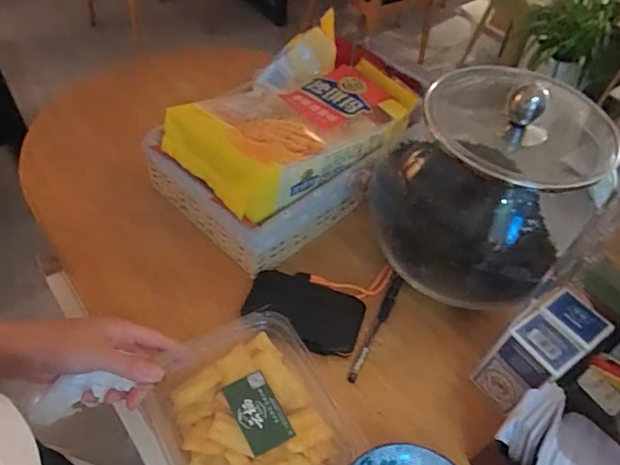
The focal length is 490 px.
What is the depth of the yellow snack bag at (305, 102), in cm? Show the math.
Edge pixels: (192, 175), (374, 65)
Physical span across the view ≈ 24.9 cm
Span in the image = √((374 - 192)² + (175 - 65)²) = 213 px
Distance from the camera = focal length × physical span / span in the image = 490 × 24.9 / 213 = 57.3 cm
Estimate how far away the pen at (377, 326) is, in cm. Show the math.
Edge pixels: (399, 275), (351, 383)
Physical span across the view ≈ 12.9 cm
Span in the image = √((399 - 351)² + (383 - 275)²) = 118 px
Distance from the camera = focal length × physical span / span in the image = 490 × 12.9 / 118 = 53.6 cm
